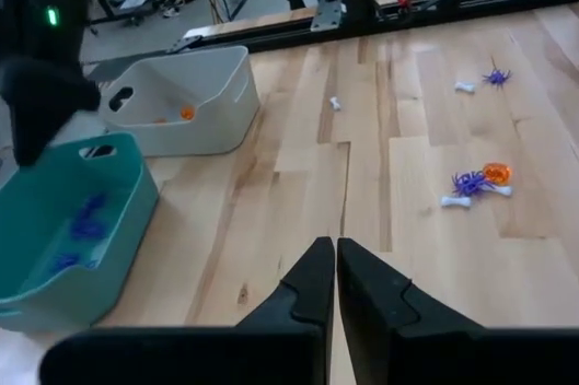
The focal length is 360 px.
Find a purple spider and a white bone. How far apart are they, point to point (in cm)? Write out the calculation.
Purple spider: at (469, 183), depth: about 33.0 cm
White bone: at (449, 200), depth: about 32.4 cm
Difference across the image: about 2.7 cm
Depth difference = 33.0 - 32.4 = 0.6 cm
Distance = sqrt(difference across the image^2 + depth difference^2) = sqrt(2.7^2 + 0.6^2) = 2.8 cm
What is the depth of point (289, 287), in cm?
7.2
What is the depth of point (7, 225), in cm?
36.5
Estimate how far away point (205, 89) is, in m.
0.54
